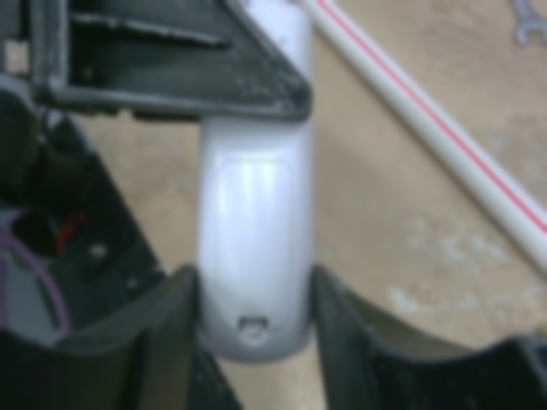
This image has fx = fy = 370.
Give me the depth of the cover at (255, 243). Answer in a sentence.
The depth is 13.2 centimeters.
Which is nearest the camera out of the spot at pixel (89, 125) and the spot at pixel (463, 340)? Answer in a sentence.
The nearer one is the spot at pixel (463, 340).
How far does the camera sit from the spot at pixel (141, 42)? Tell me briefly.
Looks like 11.7 centimeters.
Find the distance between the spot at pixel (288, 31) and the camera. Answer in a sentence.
That's 14.3 centimeters.
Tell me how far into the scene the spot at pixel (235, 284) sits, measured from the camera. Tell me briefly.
Close to 13.0 centimeters.
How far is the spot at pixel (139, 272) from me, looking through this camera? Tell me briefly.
Approximately 34.0 centimeters.
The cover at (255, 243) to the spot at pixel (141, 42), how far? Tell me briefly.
About 7.6 centimeters apart.
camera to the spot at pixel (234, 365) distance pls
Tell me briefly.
About 28.4 centimeters.
